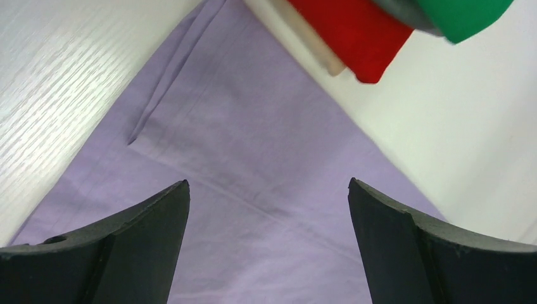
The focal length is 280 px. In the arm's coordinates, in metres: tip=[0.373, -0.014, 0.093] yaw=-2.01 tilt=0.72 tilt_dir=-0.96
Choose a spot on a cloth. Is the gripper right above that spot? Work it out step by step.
Cloth: at (245, 131)
Where the gripper would land: (229, 151)
Gap right in the image ≈ 0.014 m
Gap up in the image ≈ 0.015 m
Image right, in the arm's axes = (cos(yaw), sin(yaw)) = (cos(-2.01), sin(-2.01)) = (-0.425, -0.905)
Image up, in the arm's axes = (-sin(yaw), cos(yaw)) = (0.905, -0.425)
Move = gap right * image right + gap up * image up = 0.014 * (-0.425, -0.905) + 0.015 * (0.905, -0.425) = (0.008, -0.019) m
Target = tip + move = (0.373, -0.014) + (0.008, -0.019) = (0.381, -0.033) m
Distance to move = sqrt(0.008^2 + (-0.019)^2) = 0.021 m
Lined up (within 0.02 m)? 0.021 >= 0.02, so no
